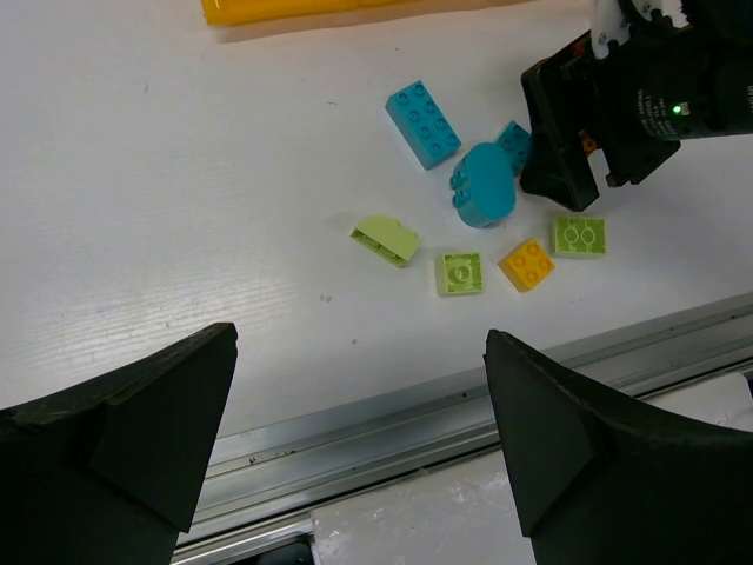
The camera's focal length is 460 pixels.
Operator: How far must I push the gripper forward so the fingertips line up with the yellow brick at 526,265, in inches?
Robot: 6.7 inches
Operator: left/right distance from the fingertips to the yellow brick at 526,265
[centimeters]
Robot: right 12.6 centimeters
